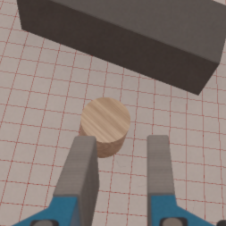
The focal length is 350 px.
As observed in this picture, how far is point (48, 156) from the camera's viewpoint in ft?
0.88

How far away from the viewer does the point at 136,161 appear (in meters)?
0.27

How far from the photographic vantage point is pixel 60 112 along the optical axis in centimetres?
28.2

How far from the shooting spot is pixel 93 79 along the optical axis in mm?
298

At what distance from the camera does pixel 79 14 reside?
0.869 feet

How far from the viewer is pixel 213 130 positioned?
0.29 meters

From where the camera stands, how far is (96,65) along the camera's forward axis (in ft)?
1.00

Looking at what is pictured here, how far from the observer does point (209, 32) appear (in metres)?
0.27
